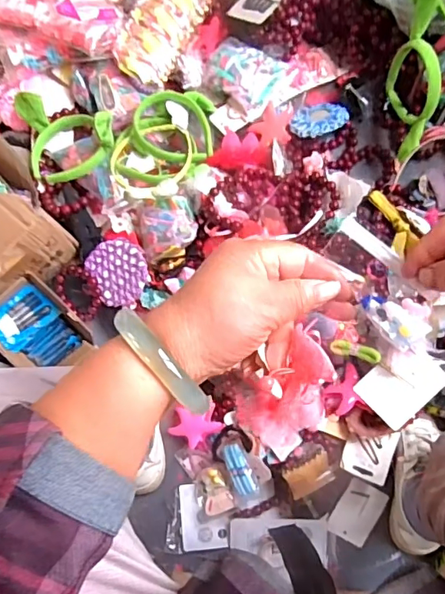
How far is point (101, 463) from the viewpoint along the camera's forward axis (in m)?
0.256

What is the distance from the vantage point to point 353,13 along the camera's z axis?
86.2cm

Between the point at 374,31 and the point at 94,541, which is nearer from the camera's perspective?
the point at 94,541

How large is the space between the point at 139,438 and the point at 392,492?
56.0cm

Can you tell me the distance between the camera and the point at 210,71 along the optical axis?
880 mm

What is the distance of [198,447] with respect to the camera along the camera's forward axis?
2.353ft

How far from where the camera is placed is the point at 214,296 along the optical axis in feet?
0.863

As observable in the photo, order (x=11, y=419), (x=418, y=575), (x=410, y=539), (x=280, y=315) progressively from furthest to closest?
(x=410, y=539) → (x=418, y=575) → (x=280, y=315) → (x=11, y=419)

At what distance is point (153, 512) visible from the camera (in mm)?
709

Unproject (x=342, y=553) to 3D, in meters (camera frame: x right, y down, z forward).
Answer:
(0.176, 0.378, 0.684)

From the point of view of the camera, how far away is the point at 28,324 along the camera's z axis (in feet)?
2.276

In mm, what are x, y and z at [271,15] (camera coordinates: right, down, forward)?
(81, -446, 852)

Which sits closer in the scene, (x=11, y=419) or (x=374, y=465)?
(x=11, y=419)

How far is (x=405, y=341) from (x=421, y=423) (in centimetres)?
14.9

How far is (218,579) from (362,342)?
0.410 metres

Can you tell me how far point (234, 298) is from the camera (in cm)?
26.4

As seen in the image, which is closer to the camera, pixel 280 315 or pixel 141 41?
pixel 280 315

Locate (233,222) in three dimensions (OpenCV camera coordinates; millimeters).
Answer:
(17, -104, 735)

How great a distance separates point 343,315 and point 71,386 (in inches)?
6.66

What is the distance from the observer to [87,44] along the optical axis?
789 millimetres

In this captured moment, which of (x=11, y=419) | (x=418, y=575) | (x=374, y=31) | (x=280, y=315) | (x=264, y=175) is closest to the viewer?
(x=11, y=419)

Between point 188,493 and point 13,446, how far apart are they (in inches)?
20.81

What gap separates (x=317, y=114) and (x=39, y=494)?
775 mm
